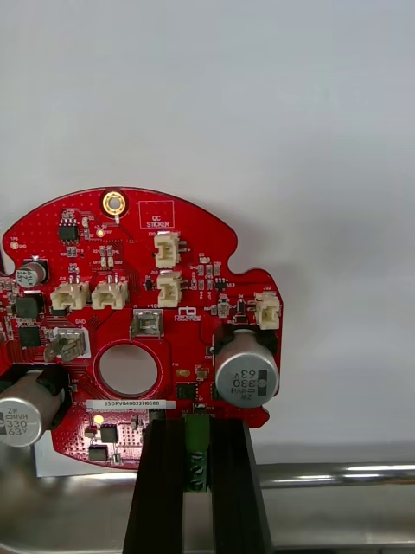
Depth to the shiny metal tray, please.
13.8 centimetres

